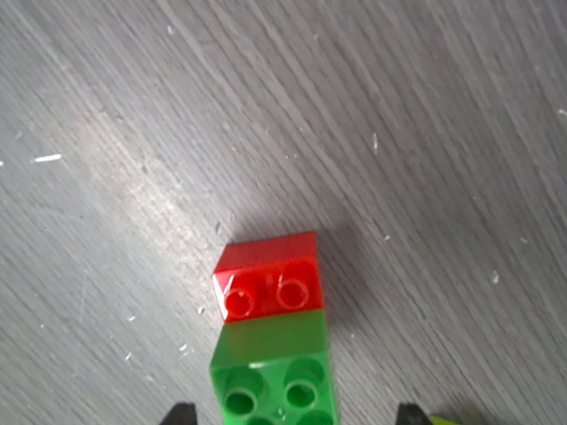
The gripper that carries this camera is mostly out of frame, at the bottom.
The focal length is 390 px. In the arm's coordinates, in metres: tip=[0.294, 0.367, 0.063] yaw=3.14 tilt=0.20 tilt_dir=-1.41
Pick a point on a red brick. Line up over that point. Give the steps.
Red brick: pixel (269, 278)
Going straight down, the gripper lands at: (311, 397)
Gap right in the picture: about -0.013 m
Gap up in the picture: about 0.022 m
Picture right, in the arm's axes = (cos(yaw), sin(yaw)) = (cos(3.14), sin(3.14)) = (-1.000, 0.002)
Picture up, in the arm's axes = (-sin(yaw), cos(yaw)) = (-0.002, -1.000)
Move = gap right * picture right + gap up * picture up = -0.013 * (-1.000, 0.002) + 0.022 * (-0.002, -1.000) = (0.013, -0.022) m
Goal = tip + move = (0.294, 0.367) + (0.013, -0.022) = (0.307, 0.345) m
Distance to move = sqrt(0.013^2 + (-0.022)^2) = 0.026 m
Lined up to begin with (within 0.02 m)? 0.026 >= 0.02, so no
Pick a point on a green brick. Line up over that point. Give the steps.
Green brick: pixel (277, 404)
Going straight down, the gripper lands at: (311, 397)
Gap right in the picture: about -0.009 m
Gap up in the picture: about -0.004 m
Picture right, in the arm's axes = (cos(yaw), sin(yaw)) = (cos(3.14), sin(3.14)) = (-1.000, 0.002)
Picture up, in the arm's axes = (-sin(yaw), cos(yaw)) = (-0.002, -1.000)
Move = gap right * picture right + gap up * picture up = -0.009 * (-1.000, 0.002) + (-0.004) * (-0.002, -1.000) = (0.009, 0.004) m
Goal = tip + move = (0.294, 0.367) + (0.009, 0.004) = (0.303, 0.371) m
Distance to move = sqrt(0.009^2 + 0.004^2) = 0.010 m
Lined up to begin with (within 0.02 m)? 0.010 < 0.02, so yes
